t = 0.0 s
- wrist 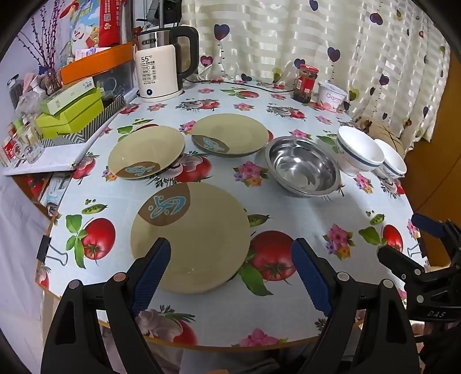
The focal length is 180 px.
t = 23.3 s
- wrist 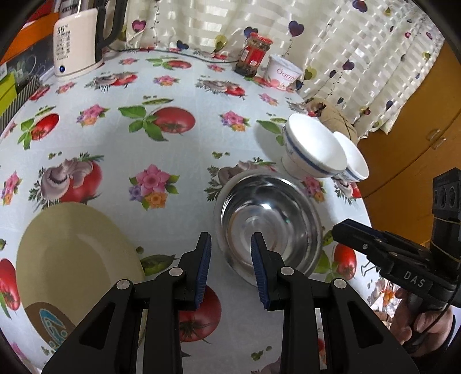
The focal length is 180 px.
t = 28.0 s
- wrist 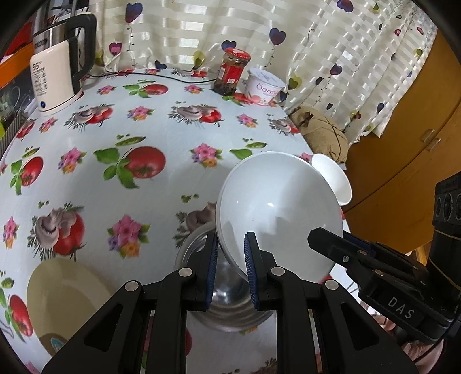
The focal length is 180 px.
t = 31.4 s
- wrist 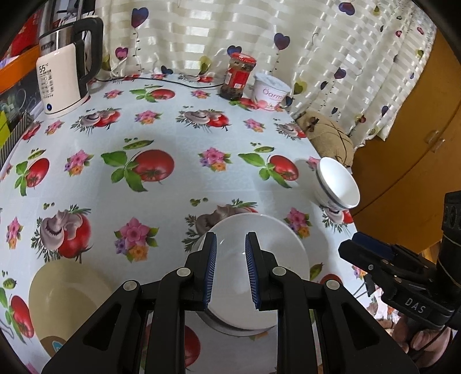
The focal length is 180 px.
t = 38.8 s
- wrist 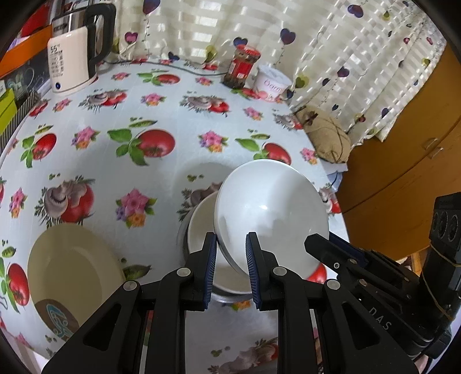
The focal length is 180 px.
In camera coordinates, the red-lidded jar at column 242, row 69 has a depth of 0.394 m.
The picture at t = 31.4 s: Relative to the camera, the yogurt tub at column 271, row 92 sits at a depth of 0.421 m.
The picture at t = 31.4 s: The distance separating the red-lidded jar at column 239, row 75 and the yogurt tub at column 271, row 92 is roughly 0.101 m.
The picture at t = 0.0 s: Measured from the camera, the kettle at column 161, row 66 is 0.379 m away.
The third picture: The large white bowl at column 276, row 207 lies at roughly 0.163 m from the camera.
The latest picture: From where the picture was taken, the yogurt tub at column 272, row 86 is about 0.434 m away.
